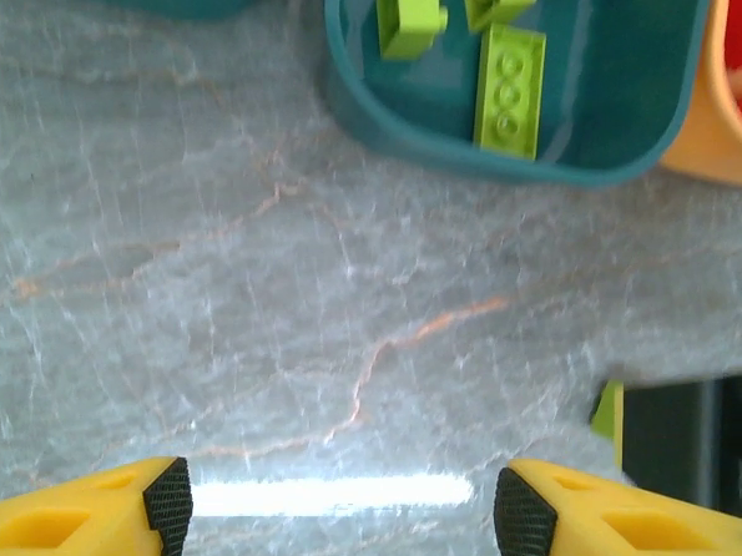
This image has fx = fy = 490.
(1) If the gripper's fingertips can go 4 inches, is the orange tub @ (707,146) too far away to reach in a straight line? Yes or no?
Solution: Yes
(2) In the camera view, which horizontal direction from the gripper is the lime green lego @ (513,52) in?
Solution: Right
(3) Which vertical direction in the image is the lime green lego @ (513,52) from the orange tub @ (707,146)? Answer up or down.
Solution: Up
(4) So if the arm pushes the gripper 3.8 inches forward, do the fingertips end up past the lime green lego @ (513,52) or not? Yes or no?
Solution: No
